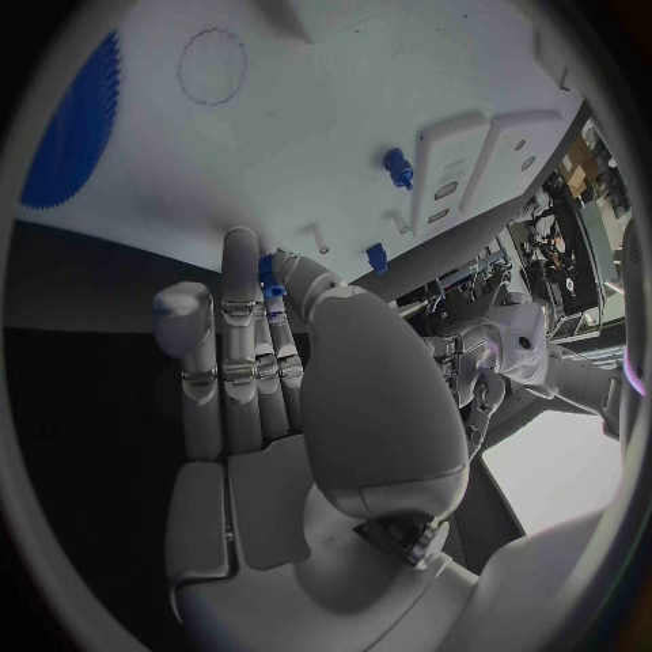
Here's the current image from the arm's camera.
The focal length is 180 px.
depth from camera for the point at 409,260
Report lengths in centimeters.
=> It's 28.3 cm away.
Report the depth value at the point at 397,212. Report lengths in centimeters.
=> Maybe 14.3 cm.
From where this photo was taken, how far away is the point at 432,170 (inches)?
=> Approximately 3.7 in.
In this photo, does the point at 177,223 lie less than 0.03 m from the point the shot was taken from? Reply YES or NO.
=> NO
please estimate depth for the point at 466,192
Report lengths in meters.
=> About 0.130 m.
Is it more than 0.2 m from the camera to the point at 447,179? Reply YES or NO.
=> NO
